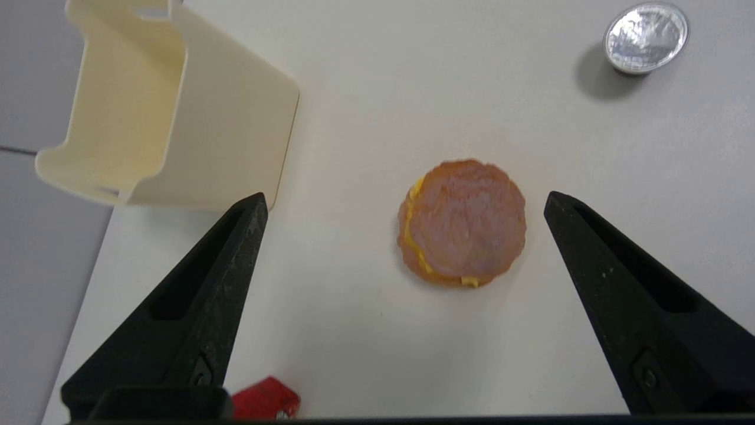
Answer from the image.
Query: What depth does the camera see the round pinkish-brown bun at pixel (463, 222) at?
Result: 19.8 cm
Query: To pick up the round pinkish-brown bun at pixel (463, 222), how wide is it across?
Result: 7.2 cm
